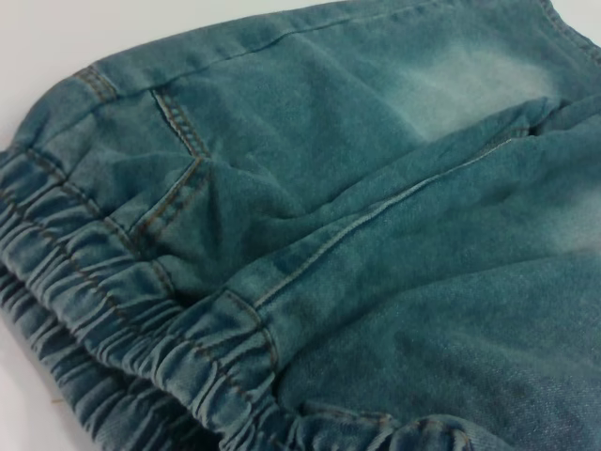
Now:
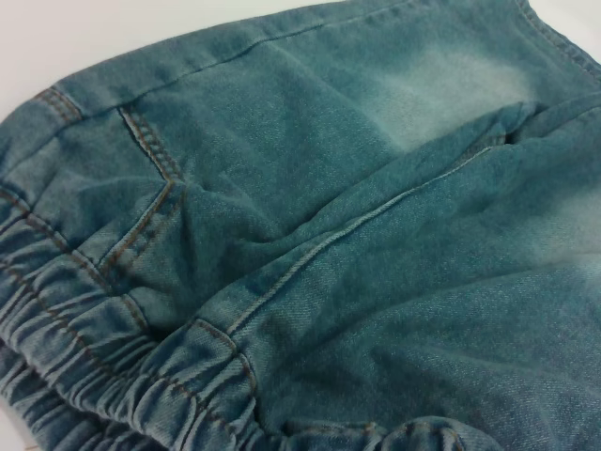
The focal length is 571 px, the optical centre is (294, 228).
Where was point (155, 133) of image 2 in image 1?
[185, 115]
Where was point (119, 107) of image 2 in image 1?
[152, 89]
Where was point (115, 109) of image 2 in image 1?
[148, 91]
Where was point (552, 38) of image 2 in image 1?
[575, 39]
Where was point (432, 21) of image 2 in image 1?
[456, 19]
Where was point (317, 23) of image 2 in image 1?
[344, 19]
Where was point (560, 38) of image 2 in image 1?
[583, 40]
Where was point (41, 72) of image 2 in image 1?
[76, 57]
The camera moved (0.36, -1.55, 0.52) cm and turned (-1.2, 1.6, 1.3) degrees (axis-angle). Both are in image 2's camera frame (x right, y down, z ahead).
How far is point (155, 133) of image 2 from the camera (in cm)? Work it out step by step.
Match in image 1: (185, 115)
Lens distortion: small
Without the rotation = (185, 115) rotated by (1.2, -1.6, -1.3) degrees = (165, 105)
Disparity in y = 105 - 133 = -28 px
Pixels from centre = 105 - 228 = -123 px
Depth = (focal length * move down - pixels from centre * move ahead) / disparity = (571 * (-1.55) - (-123) * 0.52) / (-28) = (-885.05 - (-63.96)) / (-28) = -821.09 / (-28) = 29.3 cm
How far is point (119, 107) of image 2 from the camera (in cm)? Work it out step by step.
Match in image 1: (152, 89)
Lens distortion: small
Without the rotation = (152, 89) rotated by (1.2, -1.6, -1.3) degrees = (131, 79)
Disparity in y = 79 - 107 = -28 px
Pixels from centre = 79 - 228 = -149 px
Depth = (focal length * move down - pixels from centre * move ahead) / disparity = (571 * (-1.55) - (-149) * 0.52) / (-28) = (-885.05 - (-77.48)) / (-28) = -807.57 / (-28) = 28.8 cm
